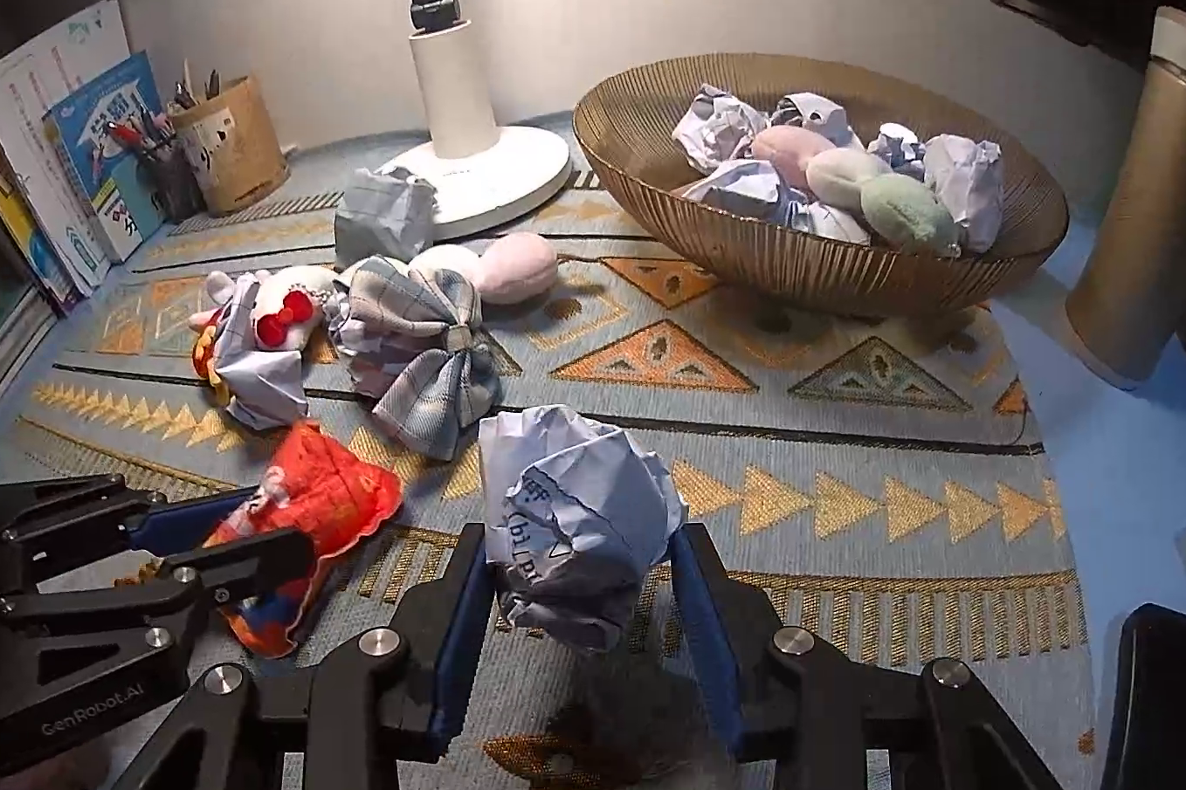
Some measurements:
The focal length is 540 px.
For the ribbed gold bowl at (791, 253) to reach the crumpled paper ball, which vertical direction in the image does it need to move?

Down.

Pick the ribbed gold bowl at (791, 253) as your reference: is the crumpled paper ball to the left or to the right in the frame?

Left.

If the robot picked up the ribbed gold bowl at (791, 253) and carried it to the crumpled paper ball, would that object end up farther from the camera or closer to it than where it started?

Closer.

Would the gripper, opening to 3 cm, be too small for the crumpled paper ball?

Yes.

